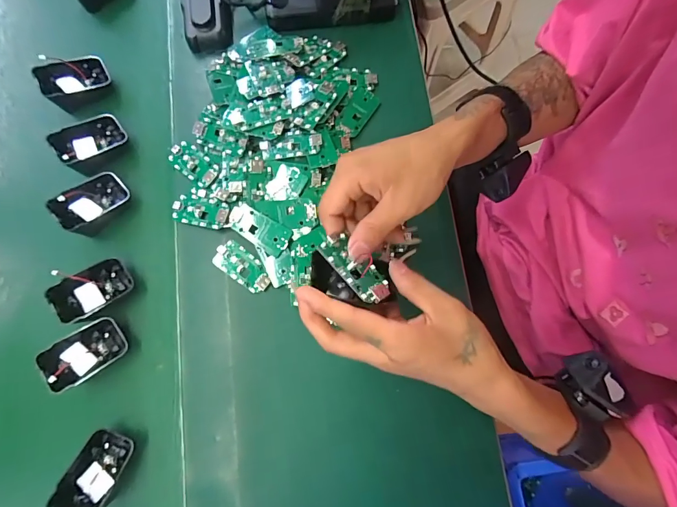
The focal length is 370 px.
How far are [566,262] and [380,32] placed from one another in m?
0.357

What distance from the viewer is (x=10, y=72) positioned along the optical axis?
0.446 metres

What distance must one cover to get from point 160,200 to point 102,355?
172mm

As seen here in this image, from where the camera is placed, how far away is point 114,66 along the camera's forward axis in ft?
1.481

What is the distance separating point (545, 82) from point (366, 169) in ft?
0.704

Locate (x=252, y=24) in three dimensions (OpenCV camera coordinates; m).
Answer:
(-0.109, -0.288, 0.461)

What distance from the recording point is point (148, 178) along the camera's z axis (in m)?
0.414

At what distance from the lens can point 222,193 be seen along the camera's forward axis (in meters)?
0.386

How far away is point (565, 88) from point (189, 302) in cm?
42.4

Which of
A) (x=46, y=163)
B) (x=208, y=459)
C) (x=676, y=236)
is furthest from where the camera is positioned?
(x=46, y=163)

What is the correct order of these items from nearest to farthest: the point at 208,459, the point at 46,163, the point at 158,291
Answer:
1. the point at 208,459
2. the point at 158,291
3. the point at 46,163

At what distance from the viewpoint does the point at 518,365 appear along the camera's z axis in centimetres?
46.5

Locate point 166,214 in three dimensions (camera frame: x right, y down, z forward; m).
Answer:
(-0.194, -0.044, 0.412)

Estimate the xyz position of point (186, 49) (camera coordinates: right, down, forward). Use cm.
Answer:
(-18.1, -24.3, 43.6)

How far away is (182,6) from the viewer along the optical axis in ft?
1.426

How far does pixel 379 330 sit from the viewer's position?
0.249 meters

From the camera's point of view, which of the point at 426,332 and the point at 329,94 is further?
the point at 329,94

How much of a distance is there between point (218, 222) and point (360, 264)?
0.575 ft

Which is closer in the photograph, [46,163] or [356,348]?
[356,348]

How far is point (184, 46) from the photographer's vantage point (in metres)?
0.436

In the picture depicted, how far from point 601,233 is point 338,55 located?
0.347 meters

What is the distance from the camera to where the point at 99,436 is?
1.114 feet
